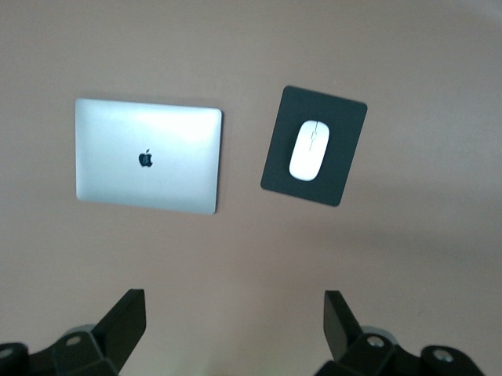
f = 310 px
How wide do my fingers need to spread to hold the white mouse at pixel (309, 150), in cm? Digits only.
6
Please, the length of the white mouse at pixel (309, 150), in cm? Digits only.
11
